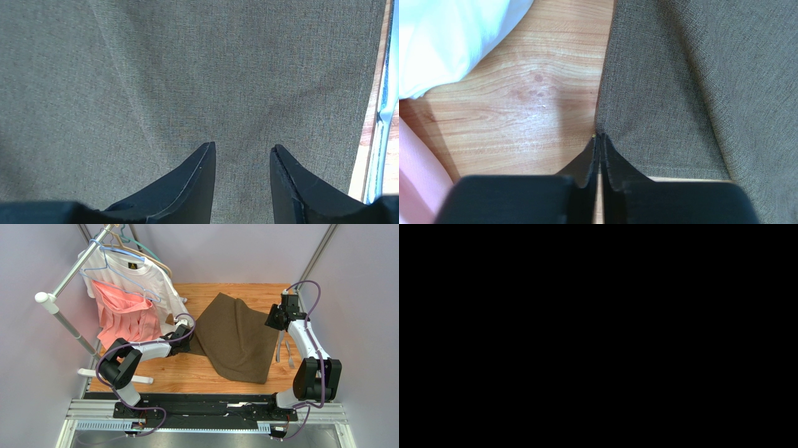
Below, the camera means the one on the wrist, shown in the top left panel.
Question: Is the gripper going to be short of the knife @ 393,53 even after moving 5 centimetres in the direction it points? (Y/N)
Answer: Y

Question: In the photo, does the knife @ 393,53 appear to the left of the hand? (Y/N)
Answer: N

